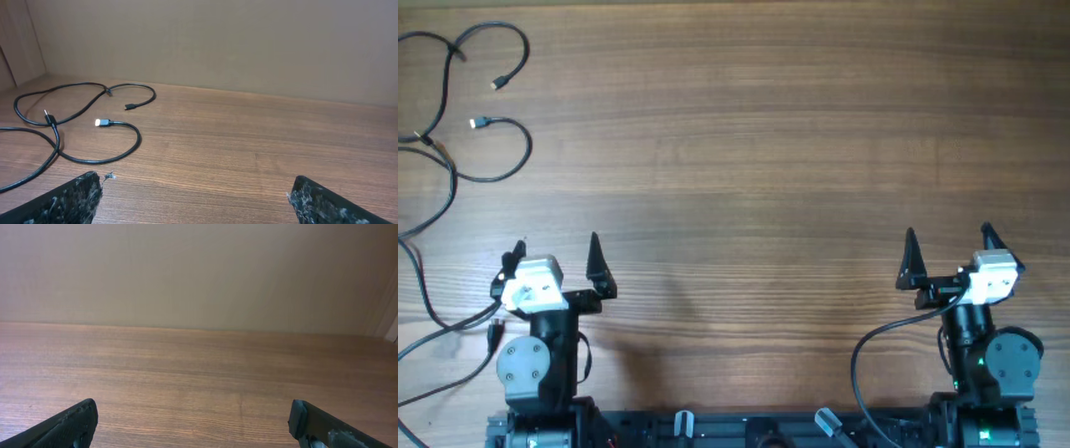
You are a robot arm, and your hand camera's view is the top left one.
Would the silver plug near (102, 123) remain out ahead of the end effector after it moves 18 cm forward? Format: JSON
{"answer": true}
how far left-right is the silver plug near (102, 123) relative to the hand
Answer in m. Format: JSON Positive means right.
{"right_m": -0.199}
